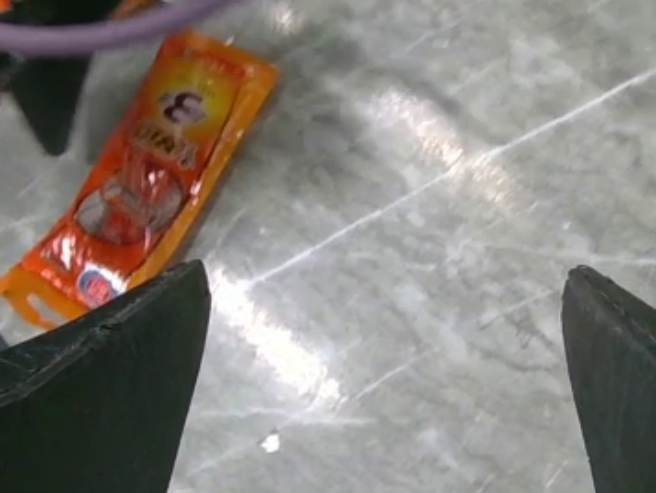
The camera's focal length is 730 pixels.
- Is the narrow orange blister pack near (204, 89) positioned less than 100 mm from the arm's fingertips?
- No.
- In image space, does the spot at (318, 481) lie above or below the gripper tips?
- Below.
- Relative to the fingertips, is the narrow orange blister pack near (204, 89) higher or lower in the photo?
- Higher.
